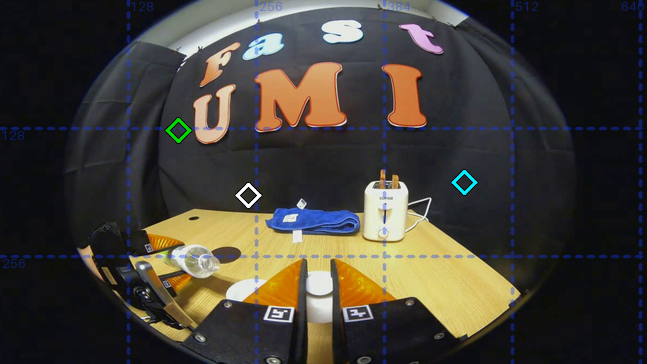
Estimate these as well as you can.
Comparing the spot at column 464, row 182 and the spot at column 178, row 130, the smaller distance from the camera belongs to the spot at column 464, row 182.
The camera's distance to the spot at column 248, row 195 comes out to 28 inches.
